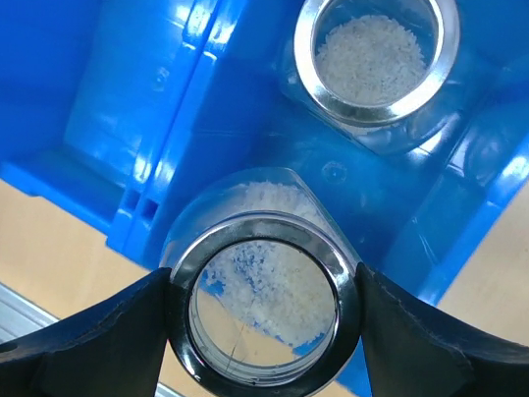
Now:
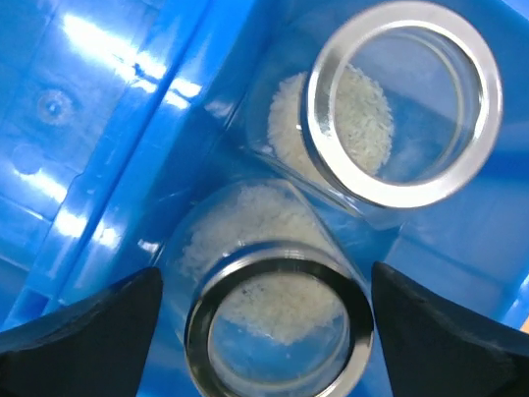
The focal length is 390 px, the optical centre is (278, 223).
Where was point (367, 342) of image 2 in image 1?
moved
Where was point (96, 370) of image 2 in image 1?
on the gripper
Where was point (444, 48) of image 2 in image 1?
out of view
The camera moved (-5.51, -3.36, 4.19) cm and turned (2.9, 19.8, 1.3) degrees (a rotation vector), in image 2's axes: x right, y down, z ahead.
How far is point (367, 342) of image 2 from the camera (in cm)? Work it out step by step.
Match in image 1: it moved, so can't triangulate
Depth ≈ 13.9 cm
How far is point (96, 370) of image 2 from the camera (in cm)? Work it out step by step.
Match in image 1: it moves with the camera, so can't triangulate
Depth ≈ 10.1 cm
